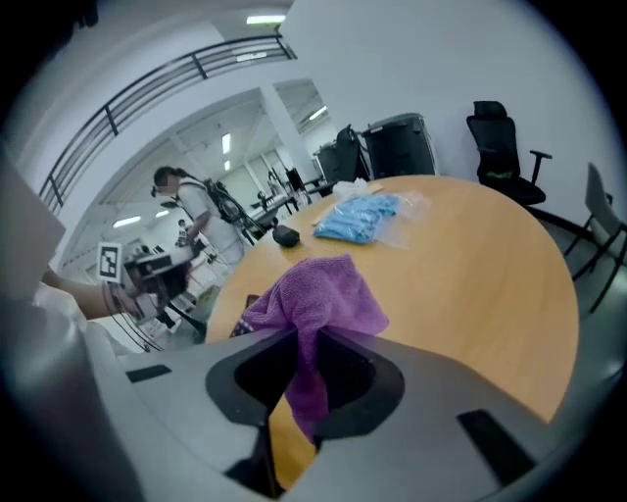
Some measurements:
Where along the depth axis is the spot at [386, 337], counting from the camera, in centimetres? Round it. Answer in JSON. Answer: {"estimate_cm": 17}
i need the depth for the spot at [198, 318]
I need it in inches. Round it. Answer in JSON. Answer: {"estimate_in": 68}
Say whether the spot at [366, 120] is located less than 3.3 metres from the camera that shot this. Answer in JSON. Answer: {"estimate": true}
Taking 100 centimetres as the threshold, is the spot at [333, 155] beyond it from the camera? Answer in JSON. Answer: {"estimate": true}
